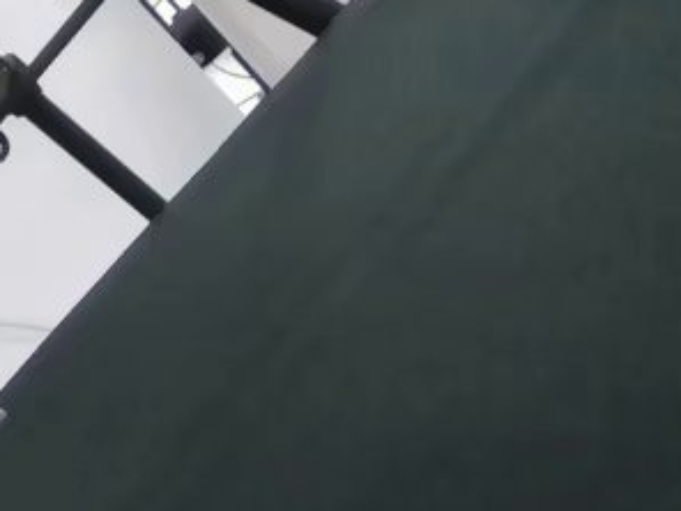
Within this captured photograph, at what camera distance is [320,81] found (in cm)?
57.2

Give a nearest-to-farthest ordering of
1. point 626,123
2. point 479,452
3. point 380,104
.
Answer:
point 479,452 < point 626,123 < point 380,104

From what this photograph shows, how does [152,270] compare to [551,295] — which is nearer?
[551,295]

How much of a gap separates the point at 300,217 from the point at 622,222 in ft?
0.583

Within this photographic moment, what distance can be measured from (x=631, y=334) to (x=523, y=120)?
0.428ft

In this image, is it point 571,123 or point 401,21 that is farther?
point 401,21

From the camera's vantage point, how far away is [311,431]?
0.979 feet

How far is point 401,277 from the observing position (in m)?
0.332

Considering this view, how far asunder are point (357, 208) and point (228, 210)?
0.402 ft

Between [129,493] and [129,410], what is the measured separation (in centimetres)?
6.0

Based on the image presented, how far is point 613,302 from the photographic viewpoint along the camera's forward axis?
249 mm

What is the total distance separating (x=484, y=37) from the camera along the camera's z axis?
44.3 cm

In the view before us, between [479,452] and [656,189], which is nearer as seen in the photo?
[479,452]

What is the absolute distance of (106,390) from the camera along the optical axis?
1.459ft

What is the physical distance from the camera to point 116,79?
2.527m

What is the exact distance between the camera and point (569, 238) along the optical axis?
0.927 feet

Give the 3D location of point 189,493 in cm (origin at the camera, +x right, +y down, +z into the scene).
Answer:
(-3.5, 5.5, 32.1)

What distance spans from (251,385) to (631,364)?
5.47 inches

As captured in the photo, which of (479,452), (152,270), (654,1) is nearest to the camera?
(479,452)

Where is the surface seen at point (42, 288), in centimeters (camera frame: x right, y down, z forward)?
(-48.6, 5.3, 226.5)

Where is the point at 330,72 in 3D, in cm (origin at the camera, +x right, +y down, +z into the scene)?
(-0.4, -7.3, 56.9)

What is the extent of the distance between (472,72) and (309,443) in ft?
0.538

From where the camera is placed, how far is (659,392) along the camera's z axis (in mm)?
216
